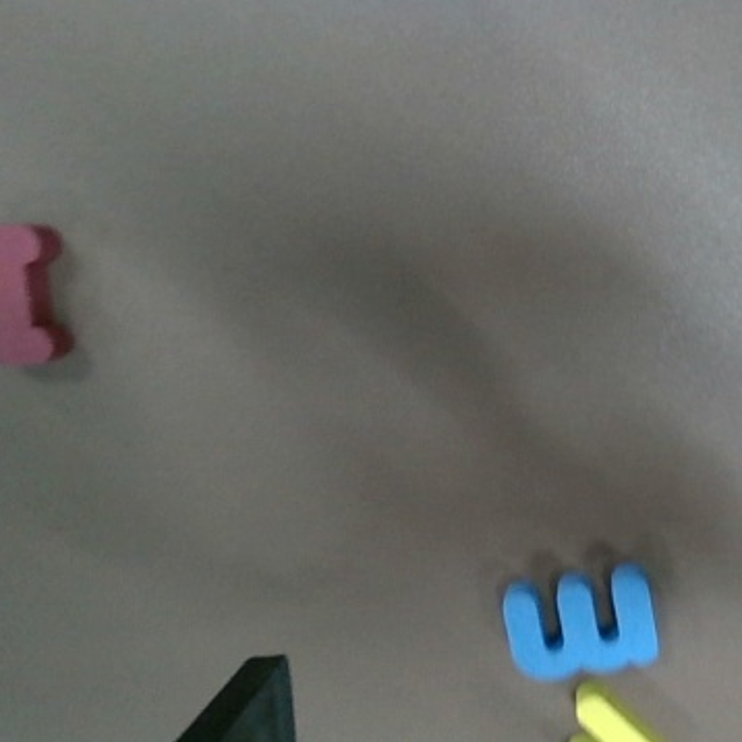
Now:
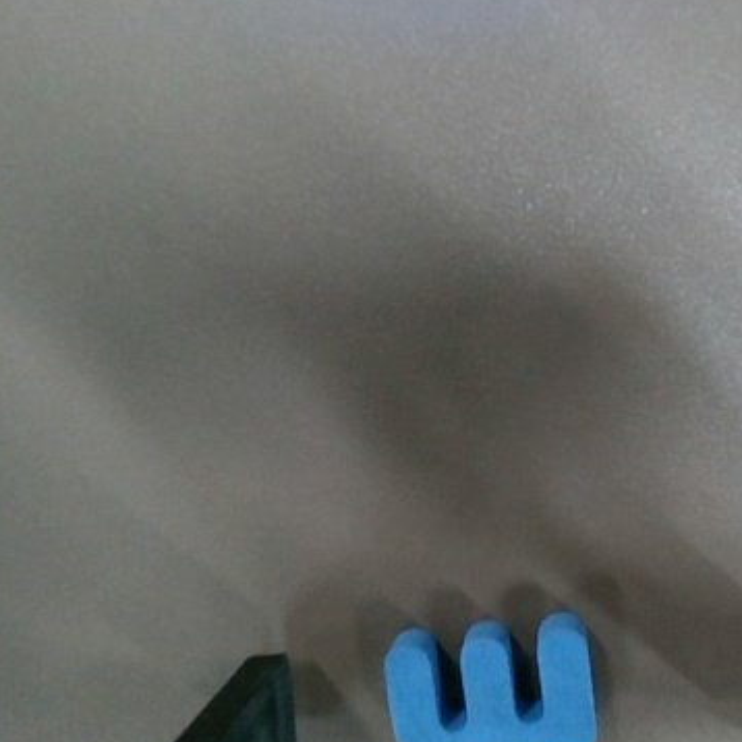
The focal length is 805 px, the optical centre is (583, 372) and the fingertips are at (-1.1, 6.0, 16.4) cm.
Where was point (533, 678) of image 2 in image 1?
[610, 610]
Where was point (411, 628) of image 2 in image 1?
[518, 582]
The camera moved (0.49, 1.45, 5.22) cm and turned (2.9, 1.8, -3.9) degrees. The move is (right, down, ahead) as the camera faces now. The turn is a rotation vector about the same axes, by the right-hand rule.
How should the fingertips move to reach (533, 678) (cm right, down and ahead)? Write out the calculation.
Same point in image 1: (610, 610)
Lens distortion: small
Without the rotation = (610, 610) rotated by (-2.9, -1.8, 3.9) degrees = (567, 655)
Disparity in x = 567 - 533 = 34 px
Pixels from centre = 567 - 583 = -16 px
Depth = (focal length × move right - pixels from centre × move ahead) / disparity = (805 × 0.49 - (-16) × 5.22) / 34 = (394.45 - (-83.52)) / 34 = 477.97 / 34 = 14.1 cm
Right of the camera = (x - centre x) × depth / focal length = (533 - 583) × 14.1 / 805 = -0.9 cm
Down from the camera = (y - centre y) × depth / focal length = (678 - 372) × 14.1 / 805 = 5.4 cm
Offset = (right, down, depth) - fingertips = (-0.9, 5.4, 14.1) - (-1.1, 6.0, 16.4) = (0.2, -0.6, -2.3) cm
Would closing now pinch that exact spot? yes
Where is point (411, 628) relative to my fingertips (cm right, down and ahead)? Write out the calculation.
Same point in image 1: (518, 582)
Lens distortion: small
Without the rotation = (518, 582) rotated by (-2.9, -1.8, 3.9) degrees = (476, 621)
Disparity in x = 476 - 411 = 65 px
Pixels from centre = 476 - 583 = -107 px
Depth = (focal length × move right - pixels from centre × move ahead) / disparity = (805 × 0.49 - (-107) × 5.22) / 65 = (394.45 - (-558.54)) / 65 = 952.99 / 65 = 14.7 cm
Right of the camera = (x - centre x) × depth / focal length = (411 - 583) × 14.7 / 805 = -3.1 cm
Down from the camera = (y - centre y) × depth / focal length = (628 - 372) × 14.7 / 805 = 4.7 cm
Offset = (right, down, depth) - fingertips = (-3.1, 4.7, 14.7) - (-1.1, 6.0, 16.4) = (-2.0, -1.3, -1.7) cm
Would closing now pinch that exact spot? maybe
